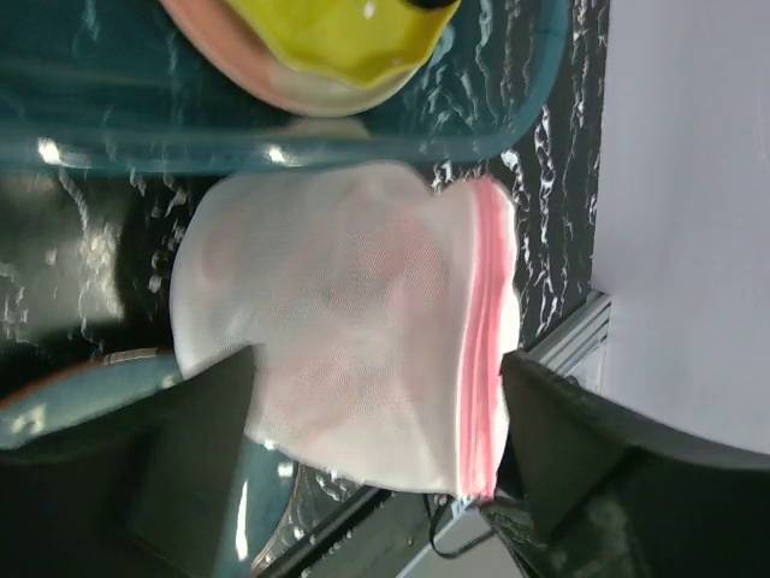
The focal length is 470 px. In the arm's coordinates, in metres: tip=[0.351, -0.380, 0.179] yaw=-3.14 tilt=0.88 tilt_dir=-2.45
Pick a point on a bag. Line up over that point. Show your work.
Bag: pixel (338, 325)
Where the gripper would land: (268, 296)
Error right in the image ≈ 0.015 m
Error up in the image ≈ -0.008 m
Image right, in the arm's axes = (cos(yaw), sin(yaw)) = (cos(-3.14), sin(-3.14)) = (-1.000, -0.002)
Image up, in the arm's axes = (-sin(yaw), cos(yaw)) = (0.002, -1.000)
Move = error right × image right + error up × image up = 0.015 × (-1.000, -0.002) + (-0.008) × (0.002, -1.000) = (-0.015, 0.008) m
Goal = tip + move = (0.351, -0.380) + (-0.015, 0.008) = (0.336, -0.372) m
Length of the move = √((-0.015)² + 0.008²) = 0.017 m
Lined up before moving (within 0.02 m)? 0.017 < 0.02, so yes
